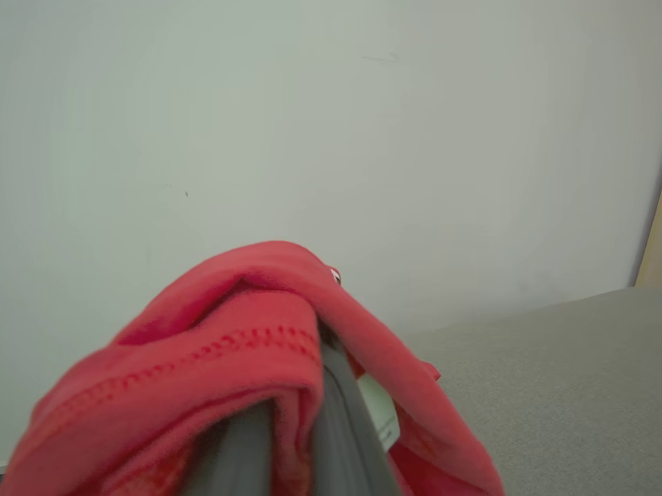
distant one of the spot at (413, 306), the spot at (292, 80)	The spot at (413, 306).
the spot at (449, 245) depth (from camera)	831 mm.
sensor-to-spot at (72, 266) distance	569 mm.
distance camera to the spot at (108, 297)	603 mm.
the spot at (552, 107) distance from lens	823 mm.
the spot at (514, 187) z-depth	846 mm.
